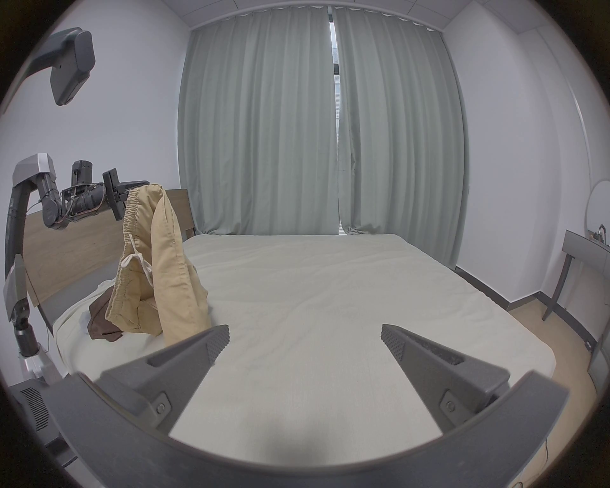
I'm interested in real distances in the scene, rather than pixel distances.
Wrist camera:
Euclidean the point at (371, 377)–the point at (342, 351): 95mm
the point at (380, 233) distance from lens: 1450mm
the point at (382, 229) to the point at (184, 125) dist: 2153mm
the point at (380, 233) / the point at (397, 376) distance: 1344mm
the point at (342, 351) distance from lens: 356mm
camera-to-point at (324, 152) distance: 1253mm
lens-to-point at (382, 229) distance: 1440mm
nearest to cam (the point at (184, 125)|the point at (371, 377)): the point at (371, 377)
